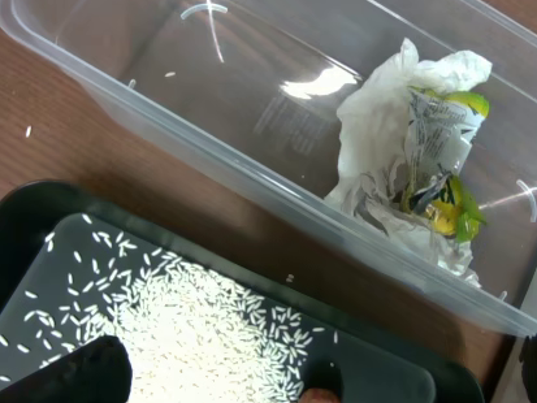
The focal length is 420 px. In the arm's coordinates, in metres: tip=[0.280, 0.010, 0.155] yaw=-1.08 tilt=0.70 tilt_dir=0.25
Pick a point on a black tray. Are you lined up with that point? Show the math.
Black tray: pixel (388, 384)
Spot straight below the gripper: (268, 322)
Offset right in the image ≈ 0.074 m
Offset up in the image ≈ -0.036 m
Image right, in the arm's axes = (cos(yaw), sin(yaw)) = (cos(-1.08), sin(-1.08)) = (0.471, -0.882)
Image up, in the arm's axes = (-sin(yaw), cos(yaw)) = (0.882, 0.471)
Move = offset right * image right + offset up * image up = 0.074 * (0.471, -0.882) + (-0.036) * (0.882, 0.471) = (0.003, -0.082) m
Goal = tip + move = (0.280, 0.010) + (0.003, -0.082) = (0.283, -0.072) m
Length of the move = sqrt(0.003^2 + (-0.082)^2) = 0.082 m
Lined up (within 0.02 m)? 0.082 >= 0.02, so no
